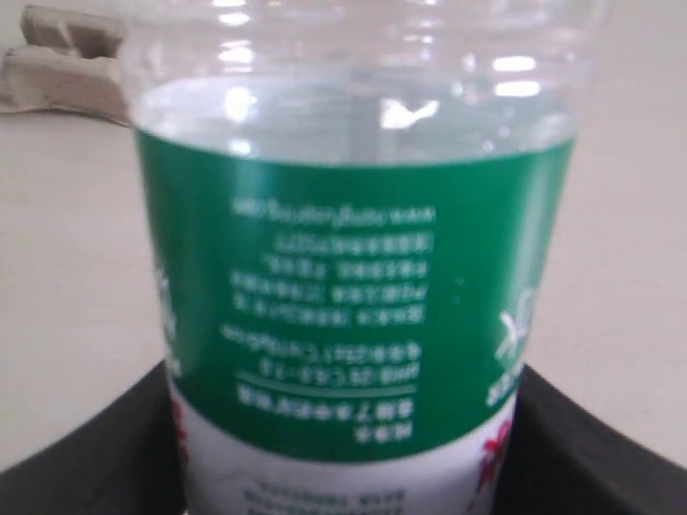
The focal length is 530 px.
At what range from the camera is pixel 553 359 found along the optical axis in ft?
1.085

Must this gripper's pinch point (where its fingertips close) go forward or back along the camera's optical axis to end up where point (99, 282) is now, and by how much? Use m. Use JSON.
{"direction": "forward", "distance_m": 0.223}

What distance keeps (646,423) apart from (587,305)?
0.248 feet

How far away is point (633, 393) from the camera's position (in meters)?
0.324

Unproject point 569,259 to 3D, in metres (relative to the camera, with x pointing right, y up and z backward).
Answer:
(0.153, -0.016, -0.358)

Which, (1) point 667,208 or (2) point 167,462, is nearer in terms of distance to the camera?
(2) point 167,462

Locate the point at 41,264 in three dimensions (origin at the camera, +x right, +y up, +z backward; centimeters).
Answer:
(-19.5, -1.9, -34.7)

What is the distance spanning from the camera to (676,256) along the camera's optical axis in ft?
1.184

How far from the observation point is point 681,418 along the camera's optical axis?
319mm

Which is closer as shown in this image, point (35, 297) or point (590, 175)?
point (35, 297)

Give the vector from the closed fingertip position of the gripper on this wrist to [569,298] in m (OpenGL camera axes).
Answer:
(0.149, -0.009, -0.227)

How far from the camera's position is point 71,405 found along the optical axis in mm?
312

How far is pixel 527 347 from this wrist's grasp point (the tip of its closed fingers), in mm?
236

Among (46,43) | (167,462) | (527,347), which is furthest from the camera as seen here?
(46,43)

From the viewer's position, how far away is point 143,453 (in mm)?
75

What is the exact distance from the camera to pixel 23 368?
0.320m

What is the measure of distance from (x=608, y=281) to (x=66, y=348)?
347 mm

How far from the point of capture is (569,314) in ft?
1.124

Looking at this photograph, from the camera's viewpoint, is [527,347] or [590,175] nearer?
[527,347]

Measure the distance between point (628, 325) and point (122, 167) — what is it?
1.169ft

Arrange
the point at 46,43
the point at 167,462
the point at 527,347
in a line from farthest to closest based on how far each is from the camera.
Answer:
the point at 46,43, the point at 527,347, the point at 167,462

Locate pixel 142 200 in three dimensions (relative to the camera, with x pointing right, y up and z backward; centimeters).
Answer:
(-13.8, 2.5, -36.8)

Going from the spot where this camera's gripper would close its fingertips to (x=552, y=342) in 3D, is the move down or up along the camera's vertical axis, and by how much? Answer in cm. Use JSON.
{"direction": "down", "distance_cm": 3.6}

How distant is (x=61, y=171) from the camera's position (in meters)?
0.375

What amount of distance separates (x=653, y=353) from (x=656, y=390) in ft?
0.073

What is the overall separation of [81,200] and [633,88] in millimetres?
420
